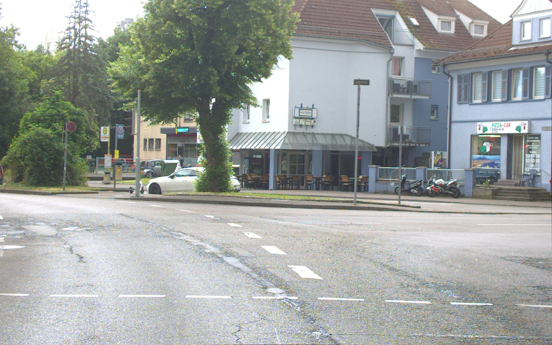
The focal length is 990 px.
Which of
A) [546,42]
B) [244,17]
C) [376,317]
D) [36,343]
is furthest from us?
[546,42]

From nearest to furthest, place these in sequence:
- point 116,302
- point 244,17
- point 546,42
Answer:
point 116,302
point 244,17
point 546,42

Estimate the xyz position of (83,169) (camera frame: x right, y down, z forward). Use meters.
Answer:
(-8.81, 0.01, 45.57)

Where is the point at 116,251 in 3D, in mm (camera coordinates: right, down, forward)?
(-2469, 1284, 15450)

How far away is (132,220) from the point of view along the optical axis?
22.6 meters

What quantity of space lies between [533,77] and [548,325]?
41.7 metres

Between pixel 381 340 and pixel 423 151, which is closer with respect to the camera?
pixel 381 340

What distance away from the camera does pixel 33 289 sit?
1094cm

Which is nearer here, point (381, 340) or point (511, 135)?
point (381, 340)

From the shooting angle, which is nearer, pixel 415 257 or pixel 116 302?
pixel 116 302

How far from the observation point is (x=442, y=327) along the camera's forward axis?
9104mm

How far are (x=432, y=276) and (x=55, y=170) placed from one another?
106 ft

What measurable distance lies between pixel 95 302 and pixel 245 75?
97.5ft

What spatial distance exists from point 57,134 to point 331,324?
116 ft

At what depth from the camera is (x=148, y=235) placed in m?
18.4

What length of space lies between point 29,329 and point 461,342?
3.67 metres

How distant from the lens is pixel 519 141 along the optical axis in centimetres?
5055

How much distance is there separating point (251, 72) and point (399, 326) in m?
30.7

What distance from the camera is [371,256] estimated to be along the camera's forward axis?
1579 centimetres

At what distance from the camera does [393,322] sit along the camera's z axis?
30.4 ft

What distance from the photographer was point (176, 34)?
130 feet

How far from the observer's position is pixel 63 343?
7.88 m

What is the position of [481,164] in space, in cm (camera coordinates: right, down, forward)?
(1118, -27, 5314)
